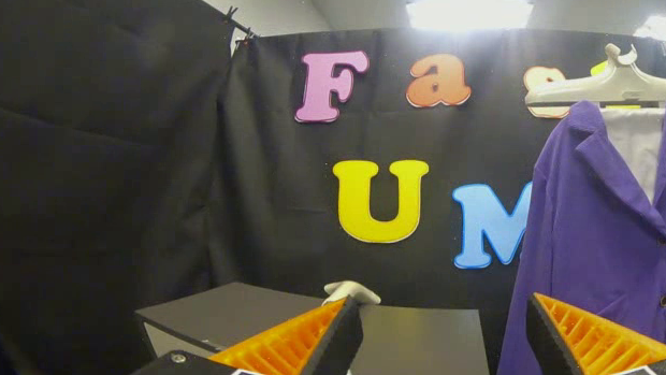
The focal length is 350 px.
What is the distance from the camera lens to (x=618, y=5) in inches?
76.91

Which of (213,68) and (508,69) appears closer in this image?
(508,69)

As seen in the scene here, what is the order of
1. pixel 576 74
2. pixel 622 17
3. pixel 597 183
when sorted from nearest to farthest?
pixel 597 183 < pixel 576 74 < pixel 622 17

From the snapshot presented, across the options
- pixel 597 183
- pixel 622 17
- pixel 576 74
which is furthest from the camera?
pixel 622 17

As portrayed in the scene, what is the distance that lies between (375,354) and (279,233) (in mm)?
769

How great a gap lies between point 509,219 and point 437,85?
1.937 ft

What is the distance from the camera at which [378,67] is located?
4.039ft

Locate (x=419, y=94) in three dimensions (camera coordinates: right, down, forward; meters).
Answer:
(0.294, -0.376, 1.166)

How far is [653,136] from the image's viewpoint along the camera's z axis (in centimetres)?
40.5

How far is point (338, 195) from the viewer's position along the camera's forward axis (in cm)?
118.4

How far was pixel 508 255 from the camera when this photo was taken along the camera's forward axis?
965 millimetres

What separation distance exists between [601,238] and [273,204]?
3.205ft

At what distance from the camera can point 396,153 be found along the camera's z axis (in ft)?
3.807

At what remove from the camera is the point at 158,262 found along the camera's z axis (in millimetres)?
956

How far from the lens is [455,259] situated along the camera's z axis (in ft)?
3.373

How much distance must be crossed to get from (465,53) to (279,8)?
1581mm

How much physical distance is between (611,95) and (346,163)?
86.1cm

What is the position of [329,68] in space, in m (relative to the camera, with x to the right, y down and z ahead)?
(-0.033, -0.505, 1.261)

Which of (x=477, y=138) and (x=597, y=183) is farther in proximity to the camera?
(x=477, y=138)

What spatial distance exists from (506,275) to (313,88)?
3.249 feet

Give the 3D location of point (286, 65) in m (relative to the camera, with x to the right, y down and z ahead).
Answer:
(-0.205, -0.526, 1.289)

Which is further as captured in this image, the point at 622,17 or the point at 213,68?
the point at 622,17

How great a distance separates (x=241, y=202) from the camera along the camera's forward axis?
3.847 ft
